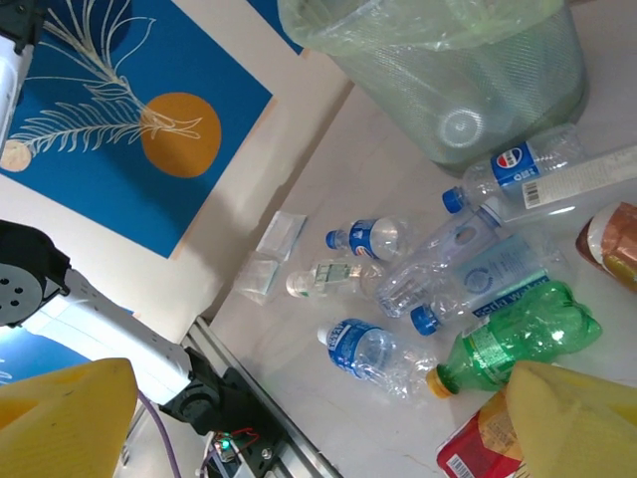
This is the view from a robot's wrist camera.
(1) How much distance lies between pixel (58, 184) and pixel (263, 181), point to point (centimeters)? Tell me briefly.
Solution: From pixel (58, 184) to pixel (263, 181) it is 38.9 cm.
(2) Looking at this photo, what's the depth of pixel (543, 267) (centimeters)? Tell me briefly.
Solution: The camera sees pixel (543, 267) at a depth of 35.3 cm.
(3) the depth at pixel (68, 406) (centimeters)? Tell me briefly.
Solution: Looking through the camera, pixel (68, 406) is about 7.0 cm away.
(4) How far back from the lens is pixel (217, 314) (centimeters)? Tell me briefly.
Solution: Pixel (217, 314) appears at a camera distance of 80.5 cm.
(5) Please determine how far apart pixel (88, 460) and pixel (38, 345) are. Answer in centimeters. Tell me briefly.
Solution: The distance of pixel (88, 460) from pixel (38, 345) is about 74.8 cm.
(6) From the camera, how far is pixel (38, 345) (centimeters)? Tell me briefly.
Solution: The depth at pixel (38, 345) is 66.9 cm.
